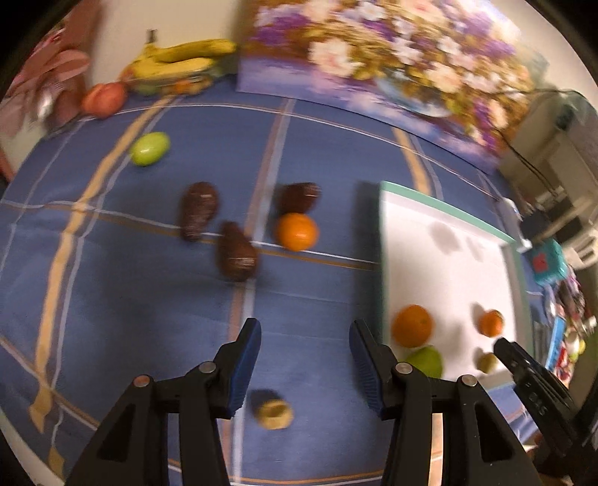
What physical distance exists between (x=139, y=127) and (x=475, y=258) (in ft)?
1.818

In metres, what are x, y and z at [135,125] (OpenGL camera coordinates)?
(-0.264, 0.218, -0.241)

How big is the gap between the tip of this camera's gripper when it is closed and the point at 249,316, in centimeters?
7.6

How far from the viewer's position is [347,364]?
0.192 meters

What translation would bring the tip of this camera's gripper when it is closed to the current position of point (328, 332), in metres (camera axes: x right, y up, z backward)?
(0.024, -0.028, -0.069)

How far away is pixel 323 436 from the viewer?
0.162 meters

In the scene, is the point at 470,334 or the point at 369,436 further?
the point at 470,334

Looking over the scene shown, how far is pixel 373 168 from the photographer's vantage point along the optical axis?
0.284 meters

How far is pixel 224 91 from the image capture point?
30.4cm

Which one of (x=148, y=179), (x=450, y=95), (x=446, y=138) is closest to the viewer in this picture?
(x=148, y=179)

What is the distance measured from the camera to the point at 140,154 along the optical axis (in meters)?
0.197

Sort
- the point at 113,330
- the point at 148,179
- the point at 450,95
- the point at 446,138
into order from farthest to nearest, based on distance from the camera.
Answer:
the point at 446,138, the point at 450,95, the point at 148,179, the point at 113,330

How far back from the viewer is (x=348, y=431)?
16.7 cm

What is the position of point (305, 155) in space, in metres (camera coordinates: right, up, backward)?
(0.004, 0.137, -0.269)

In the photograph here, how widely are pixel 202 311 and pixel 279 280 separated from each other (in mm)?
75

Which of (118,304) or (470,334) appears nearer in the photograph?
(118,304)

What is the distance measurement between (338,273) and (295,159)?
15.0 cm

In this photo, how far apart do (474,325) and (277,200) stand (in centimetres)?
29.5

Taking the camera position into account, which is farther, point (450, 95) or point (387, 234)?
point (450, 95)

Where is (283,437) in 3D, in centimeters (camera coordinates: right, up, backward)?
(-1.6, -15.1, -15.6)

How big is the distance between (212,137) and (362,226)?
22.4 cm

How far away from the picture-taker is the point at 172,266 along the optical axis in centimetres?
19.0

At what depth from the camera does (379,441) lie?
6.53 inches

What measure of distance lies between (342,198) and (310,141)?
3.96 inches

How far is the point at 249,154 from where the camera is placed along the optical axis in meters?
0.253

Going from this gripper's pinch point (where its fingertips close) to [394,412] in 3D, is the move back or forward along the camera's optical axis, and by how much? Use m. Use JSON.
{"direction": "back", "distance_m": 0.072}

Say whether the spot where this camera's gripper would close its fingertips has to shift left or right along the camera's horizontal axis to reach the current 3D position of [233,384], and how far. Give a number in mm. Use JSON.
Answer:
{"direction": "left", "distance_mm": 23}
